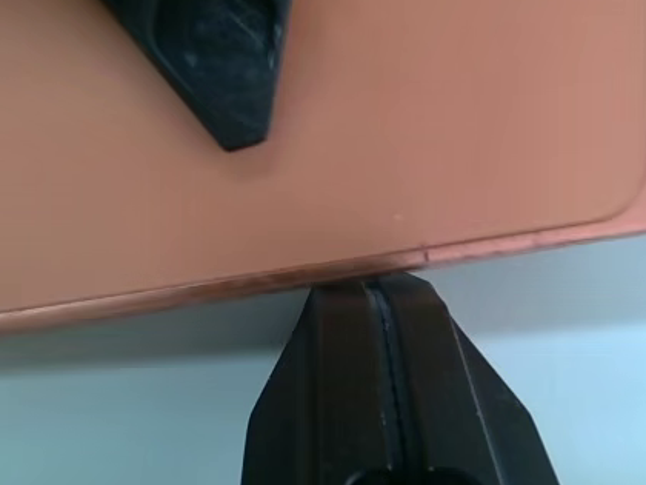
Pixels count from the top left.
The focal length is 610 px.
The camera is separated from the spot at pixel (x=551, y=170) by 9 centimeters.
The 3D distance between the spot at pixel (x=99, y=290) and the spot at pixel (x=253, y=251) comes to 2 centimeters.
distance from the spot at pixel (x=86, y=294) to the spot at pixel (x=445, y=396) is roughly 5 centimeters
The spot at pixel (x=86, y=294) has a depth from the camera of 8 centimeters.
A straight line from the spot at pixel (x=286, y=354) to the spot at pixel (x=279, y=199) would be 2 centimeters long.
